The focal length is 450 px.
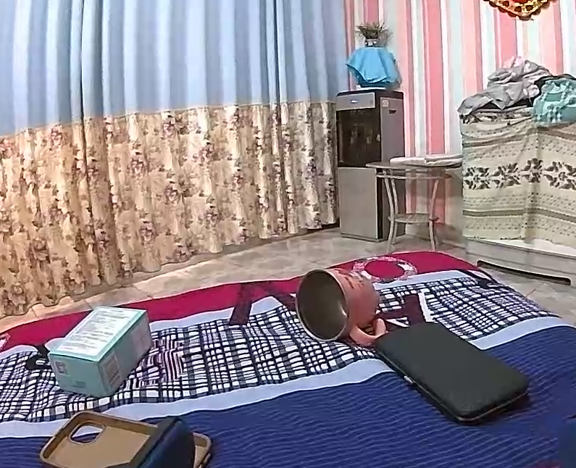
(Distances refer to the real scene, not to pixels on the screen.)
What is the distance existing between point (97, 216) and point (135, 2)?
122.6 cm

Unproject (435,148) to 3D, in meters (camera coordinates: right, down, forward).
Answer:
(0.957, -0.587, 2.846)

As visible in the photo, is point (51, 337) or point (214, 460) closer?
point (214, 460)

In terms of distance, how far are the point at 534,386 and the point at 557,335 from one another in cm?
10.1

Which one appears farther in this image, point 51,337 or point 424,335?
point 51,337

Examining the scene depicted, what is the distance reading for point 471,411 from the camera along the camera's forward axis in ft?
1.00

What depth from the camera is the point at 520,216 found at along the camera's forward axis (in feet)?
6.44

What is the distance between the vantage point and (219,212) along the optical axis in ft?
9.29

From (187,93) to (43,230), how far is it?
1.12m

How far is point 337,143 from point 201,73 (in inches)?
43.20

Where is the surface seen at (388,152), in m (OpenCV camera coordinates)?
(0.652, -0.551, 2.900)

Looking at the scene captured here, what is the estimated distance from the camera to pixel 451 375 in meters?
0.35

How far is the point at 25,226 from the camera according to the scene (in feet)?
6.77

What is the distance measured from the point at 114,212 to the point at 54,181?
39.9 centimetres

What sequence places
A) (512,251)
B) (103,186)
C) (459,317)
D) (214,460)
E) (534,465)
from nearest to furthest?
(534,465) < (214,460) < (459,317) < (512,251) < (103,186)

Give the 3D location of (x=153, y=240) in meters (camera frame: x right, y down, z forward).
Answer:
(-0.799, 0.019, 2.573)

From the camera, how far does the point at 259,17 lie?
275.2 centimetres

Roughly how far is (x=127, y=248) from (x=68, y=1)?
1.47 m

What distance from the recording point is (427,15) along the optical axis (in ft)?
8.79

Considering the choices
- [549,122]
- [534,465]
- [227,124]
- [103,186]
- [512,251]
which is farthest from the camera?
[227,124]

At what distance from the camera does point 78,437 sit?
343 mm

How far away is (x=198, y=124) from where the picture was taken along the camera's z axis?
2.65m

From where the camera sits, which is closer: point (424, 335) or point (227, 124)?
point (424, 335)
